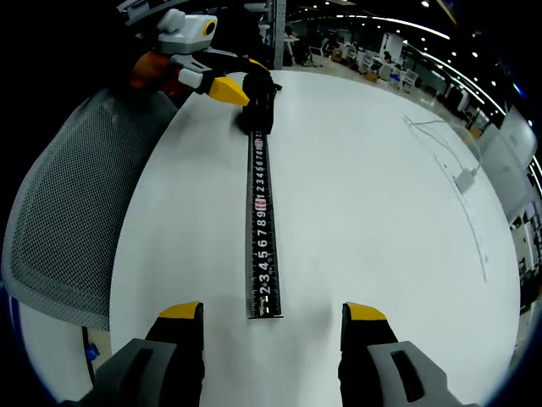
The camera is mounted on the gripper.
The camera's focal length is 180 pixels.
Query: At what distance from the camera does the spot at (330, 279) appear? (Unit: mm) Digits only.
Result: 145
Query: What's the distance between the spot at (124, 252) and the spot at (366, 87)? (Unit: mm) Digits only.
Result: 688
Query: Can you tell me whether the spot at (398, 125) or the spot at (124, 252) is closer to the camera?
Result: spot at (124, 252)
Query: Camera distance of the spot at (366, 87)? (Unit: mm) Digits only.
Result: 401
Query: Which sits further from the lens, the spot at (192, 125) or the spot at (282, 169)?
Result: spot at (192, 125)
Query: What's the distance to the spot at (169, 202) from the camera position? (Unit: mm) Digits only.
Result: 180
